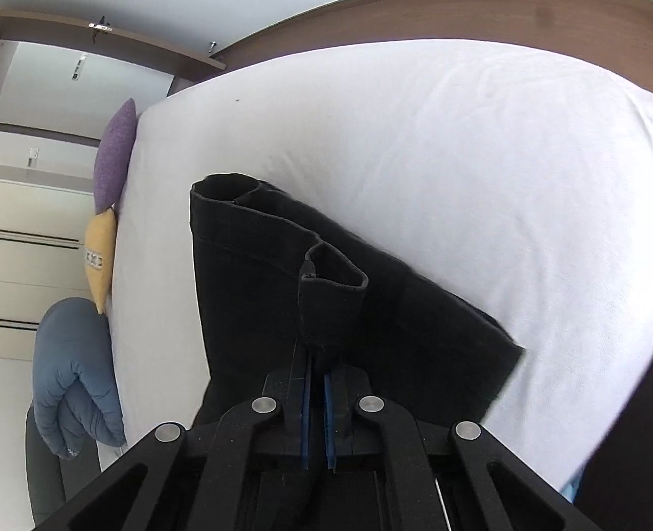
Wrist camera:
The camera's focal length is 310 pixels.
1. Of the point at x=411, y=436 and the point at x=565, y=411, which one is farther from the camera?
The point at x=565, y=411
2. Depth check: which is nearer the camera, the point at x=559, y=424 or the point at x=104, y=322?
The point at x=559, y=424
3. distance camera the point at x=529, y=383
~13.5 centimetres
